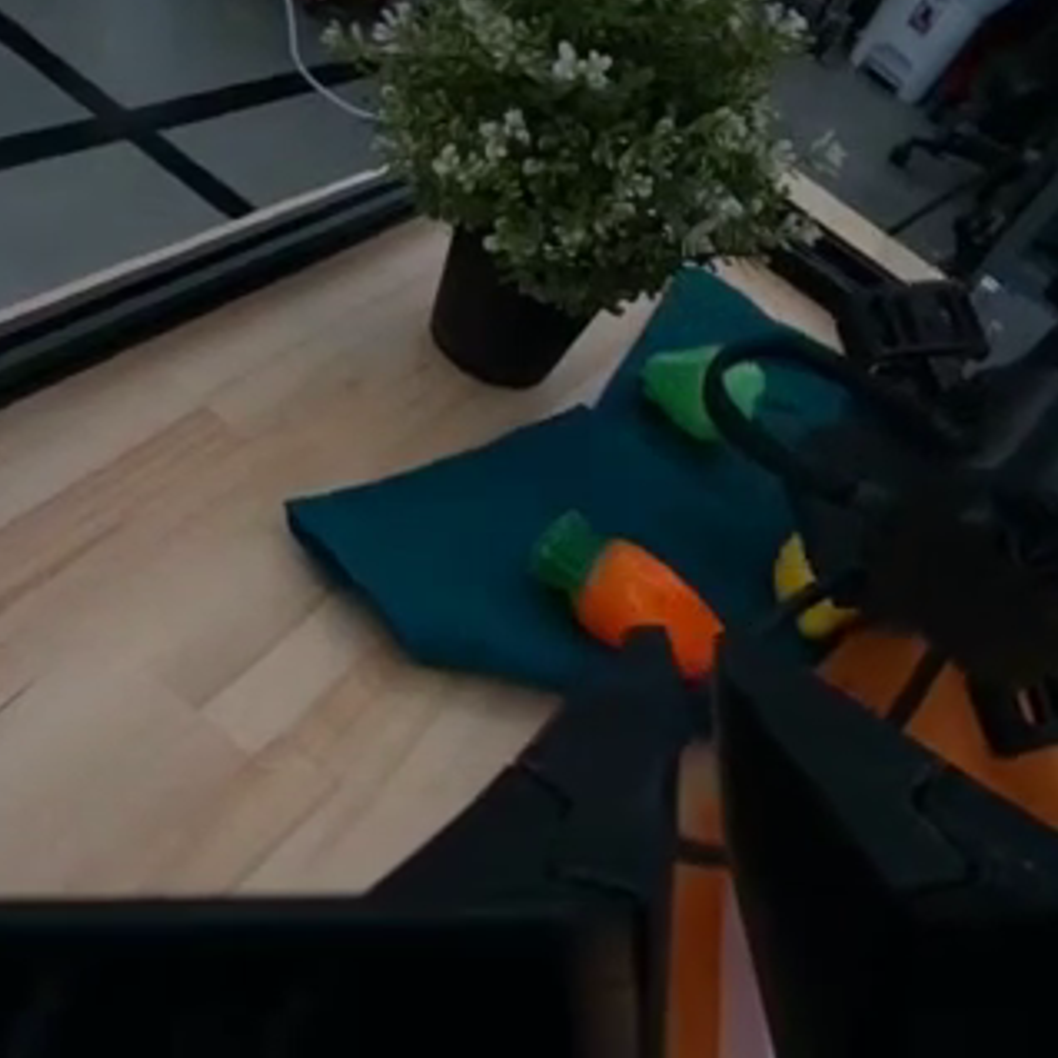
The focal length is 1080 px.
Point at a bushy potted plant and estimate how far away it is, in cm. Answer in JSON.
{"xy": [573, 64], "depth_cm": 37.1}
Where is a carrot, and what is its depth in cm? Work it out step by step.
Position in the image: (627, 590)
Opposite edges: (605, 639), (650, 554)
Size in the image = √((650 - 605)² + (639 - 554)²) = 96 px
Physical size ≈ 3.7 cm
Distance from the camera = focal length · physical size / size in the image = 1080 · 3.7 / 96 = 41.6 cm
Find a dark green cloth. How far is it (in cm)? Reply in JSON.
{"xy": [427, 537], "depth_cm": 42.0}
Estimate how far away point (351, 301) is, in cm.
51.5
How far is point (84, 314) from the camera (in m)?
0.414
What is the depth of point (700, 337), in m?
0.618
